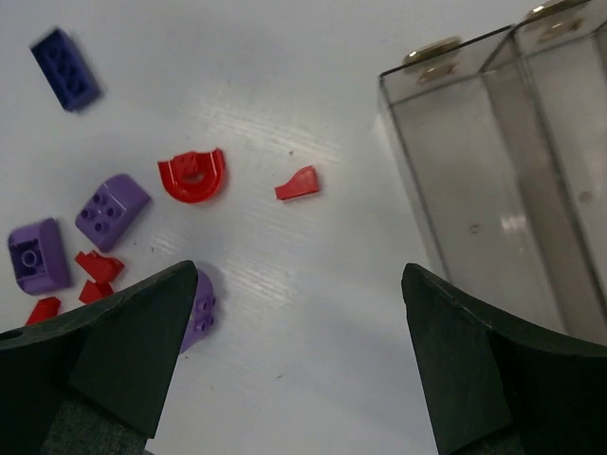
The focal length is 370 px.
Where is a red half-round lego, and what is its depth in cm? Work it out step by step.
Position in the image: (193, 175)
Opposite edges: (164, 183), (224, 170)
Size in pixels = sqrt((224 - 164)^2 + (183 - 170)^2) = 61 px
Actual size ≈ 4.8 cm
Distance from the camera = focal length * actual size / size in pixels = 370 * 4.8 / 61 = 29.1 cm
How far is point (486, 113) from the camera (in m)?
0.270
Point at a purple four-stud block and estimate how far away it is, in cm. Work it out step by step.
Position in the image: (117, 203)
Opposite edges: (88, 238), (134, 181)
Size in pixels = sqrt((134 - 88)^2 + (238 - 181)^2) = 73 px
Actual size ≈ 5.8 cm
Distance from the camera = focal length * actual size / size in pixels = 370 * 5.8 / 73 = 29.4 cm
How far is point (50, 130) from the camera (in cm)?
32.3
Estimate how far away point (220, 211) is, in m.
0.301
